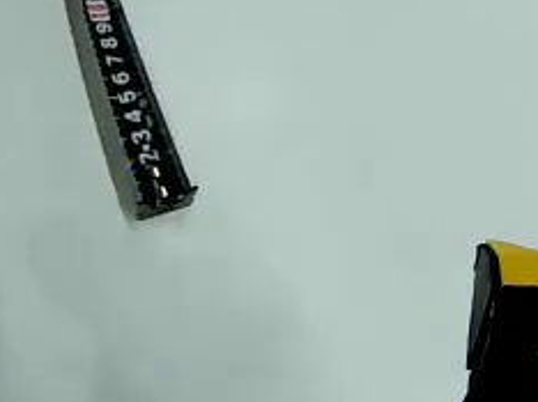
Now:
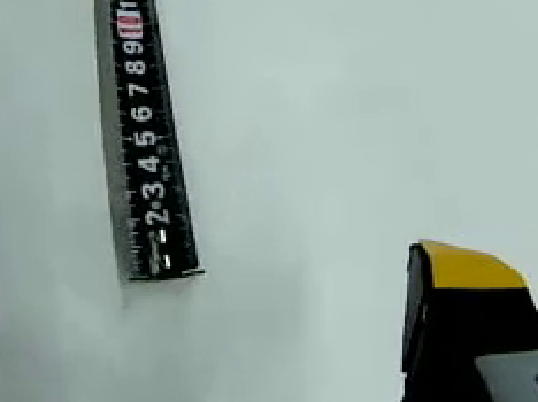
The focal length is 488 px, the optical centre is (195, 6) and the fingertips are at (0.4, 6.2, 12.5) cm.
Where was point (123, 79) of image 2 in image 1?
[101, 54]
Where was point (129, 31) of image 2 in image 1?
[99, 15]
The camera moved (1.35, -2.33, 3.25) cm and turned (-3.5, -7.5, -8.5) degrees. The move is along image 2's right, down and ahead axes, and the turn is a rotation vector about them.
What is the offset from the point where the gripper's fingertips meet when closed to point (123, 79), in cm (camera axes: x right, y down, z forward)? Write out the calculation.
Same point in image 1: (101, 54)
Lens distortion: small
Without the rotation = (101, 54) rotated by (3.5, 7.5, 8.5) degrees = (162, 14)
Shift in y = 14 - 79 = -65 px
Pixels from centre = 14 - 6 = 8 px
Depth = (focal length · move down - pixels from centre · move ahead) / shift = (488 · (-2.33) - 8 · 3.25) / (-65) = (-1137.04 - 26) / (-65) = -1163.04 / (-65) = 17.9 cm
Right of the camera = (x - centre x) · depth / focal length = (123 - 195) · 17.9 / 488 = -2.6 cm
Down from the camera = (y - centre y) · depth / focal length = (79 - 6) · 17.9 / 488 = 2.7 cm
Offset = (right, down, depth) - fingertips = (-2.6, 2.7, 17.9) - (0.4, 6.2, 12.5) = (-3.0, -3.5, 5.4) cm
Between the fingers? no
